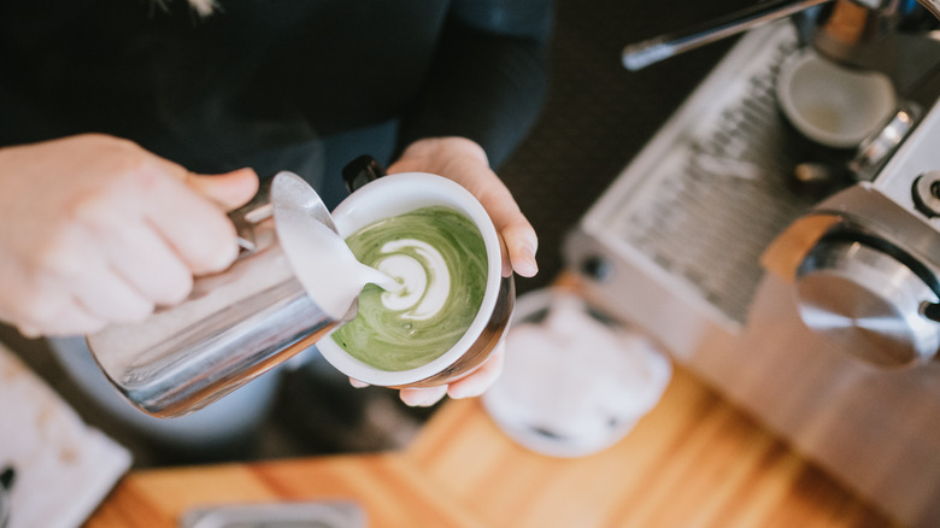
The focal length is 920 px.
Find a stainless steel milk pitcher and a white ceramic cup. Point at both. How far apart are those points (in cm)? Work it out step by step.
Stainless steel milk pitcher: pixel (225, 315), depth ~ 33.5 cm
White ceramic cup: pixel (493, 298), depth ~ 37.6 cm
Offset across the image ~ 9.9 cm
Depth offset = 37.6 - 33.5 = 4.1 cm
Distance = sqrt(offset across the image**2 + depth offset**2) = sqrt(9.9**2 + 4.1**2) = 10.7 cm
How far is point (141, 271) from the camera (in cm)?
31.0
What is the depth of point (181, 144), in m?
0.498
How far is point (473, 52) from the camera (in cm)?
53.6
